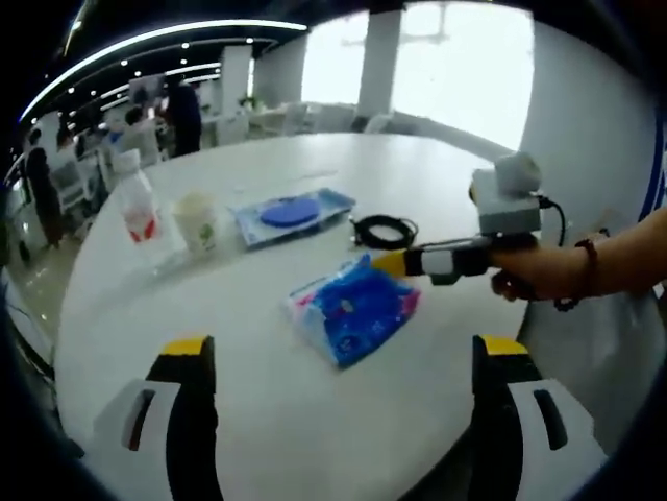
**Question:** I need the width of the pack. Measure in millimeters.
**Answer:** 88 millimetres

**Question:** Who's farther from the camera here, the pack or the round white table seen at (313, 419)?
**Answer:** the pack

**Question:** For the log: distance between the pack seen at (356, 306) and the round white table? Measure in millimeters.
**Answer:** 118 millimetres

